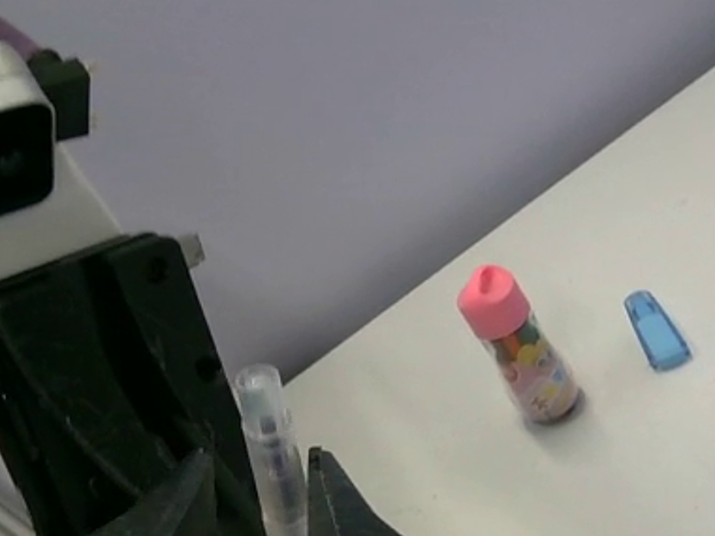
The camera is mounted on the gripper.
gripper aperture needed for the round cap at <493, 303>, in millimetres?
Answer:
That'd be about 40 millimetres.
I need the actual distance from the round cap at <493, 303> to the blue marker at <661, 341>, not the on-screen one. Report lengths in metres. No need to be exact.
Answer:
Best guess: 0.14 metres.
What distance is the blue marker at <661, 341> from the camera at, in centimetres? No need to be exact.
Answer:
Depth: 52 centimetres.
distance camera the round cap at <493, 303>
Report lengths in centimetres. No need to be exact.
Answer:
The depth is 48 centimetres.
